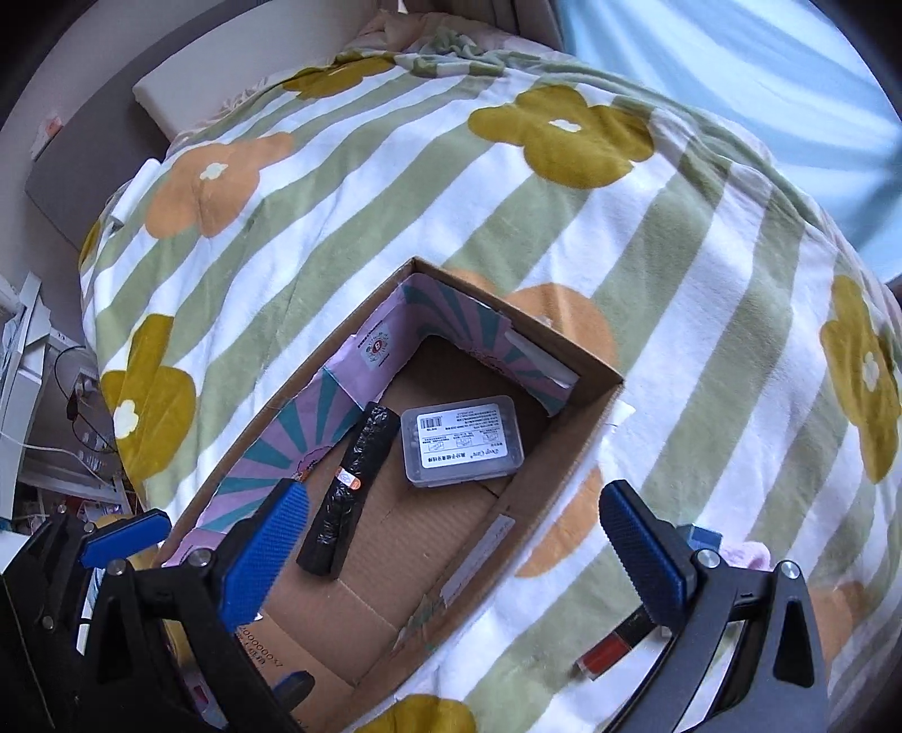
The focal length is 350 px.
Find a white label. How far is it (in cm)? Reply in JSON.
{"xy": [460, 440], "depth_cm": 24.7}
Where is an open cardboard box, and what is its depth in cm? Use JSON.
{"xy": [587, 412], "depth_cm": 20.5}
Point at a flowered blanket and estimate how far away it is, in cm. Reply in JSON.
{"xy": [395, 198], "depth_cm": 36.0}
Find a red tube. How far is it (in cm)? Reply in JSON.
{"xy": [612, 643], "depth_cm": 20.1}
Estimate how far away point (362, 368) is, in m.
0.244
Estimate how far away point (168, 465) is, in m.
0.275
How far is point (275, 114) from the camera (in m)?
0.450
